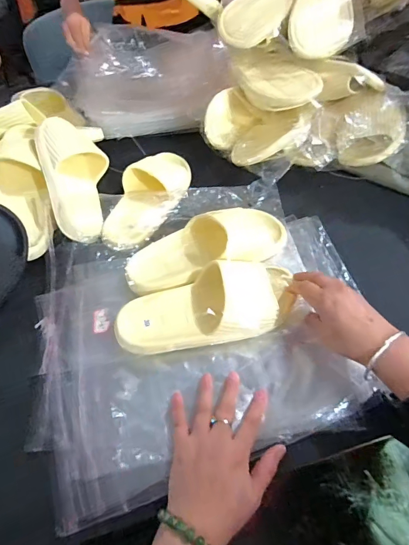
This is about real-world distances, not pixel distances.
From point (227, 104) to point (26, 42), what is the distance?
1.113 metres

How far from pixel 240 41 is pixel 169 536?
714 millimetres

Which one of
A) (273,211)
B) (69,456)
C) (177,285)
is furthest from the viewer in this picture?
(273,211)

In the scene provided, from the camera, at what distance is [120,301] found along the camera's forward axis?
539 millimetres

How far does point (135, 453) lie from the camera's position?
0.427 m

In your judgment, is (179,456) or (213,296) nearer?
(179,456)

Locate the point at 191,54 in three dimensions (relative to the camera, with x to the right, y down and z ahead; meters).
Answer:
(-0.027, -0.431, 0.717)

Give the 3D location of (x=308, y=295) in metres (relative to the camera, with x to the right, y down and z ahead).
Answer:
(0.124, 0.026, 0.453)

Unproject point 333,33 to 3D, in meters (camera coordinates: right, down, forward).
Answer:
(0.217, -0.408, 0.625)

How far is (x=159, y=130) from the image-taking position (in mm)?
726

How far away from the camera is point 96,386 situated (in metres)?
0.466

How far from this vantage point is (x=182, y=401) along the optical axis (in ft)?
1.491

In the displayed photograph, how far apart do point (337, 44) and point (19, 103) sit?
57.5cm

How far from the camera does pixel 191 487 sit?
0.385m

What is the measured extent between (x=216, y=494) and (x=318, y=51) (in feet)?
2.138

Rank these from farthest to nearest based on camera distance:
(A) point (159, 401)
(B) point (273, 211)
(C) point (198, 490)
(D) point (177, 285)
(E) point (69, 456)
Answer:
(B) point (273, 211), (D) point (177, 285), (A) point (159, 401), (E) point (69, 456), (C) point (198, 490)

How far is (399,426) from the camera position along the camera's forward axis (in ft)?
1.380

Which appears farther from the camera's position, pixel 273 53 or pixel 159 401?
pixel 273 53

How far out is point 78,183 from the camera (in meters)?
0.600

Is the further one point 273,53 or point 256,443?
point 273,53

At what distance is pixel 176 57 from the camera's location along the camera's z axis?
0.726 m

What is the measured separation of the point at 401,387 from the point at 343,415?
0.285 feet

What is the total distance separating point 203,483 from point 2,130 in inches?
25.84
